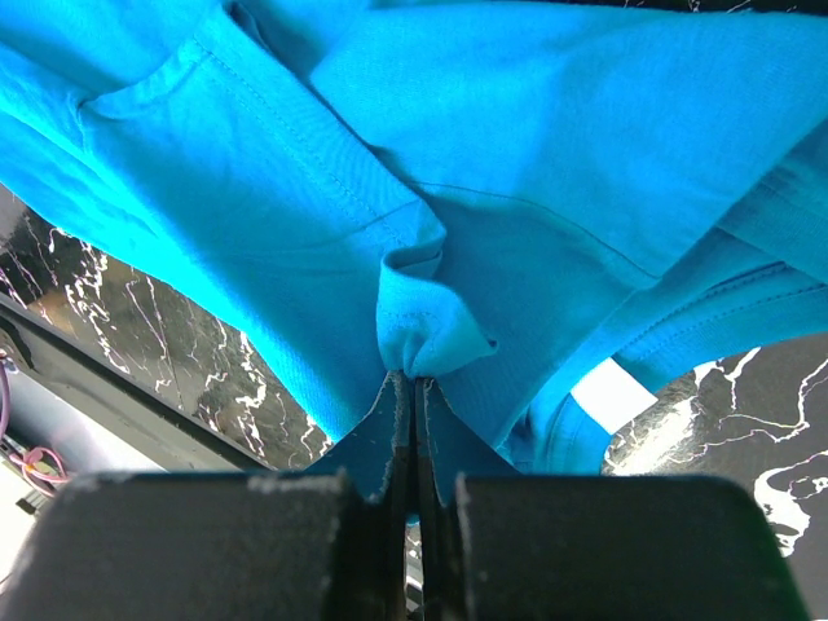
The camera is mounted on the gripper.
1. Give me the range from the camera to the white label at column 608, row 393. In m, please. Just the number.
0.183
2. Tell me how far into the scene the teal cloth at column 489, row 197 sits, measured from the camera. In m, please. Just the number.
0.153
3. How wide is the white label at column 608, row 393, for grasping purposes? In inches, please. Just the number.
0.9
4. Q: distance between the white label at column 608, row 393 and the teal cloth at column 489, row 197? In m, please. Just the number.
0.085
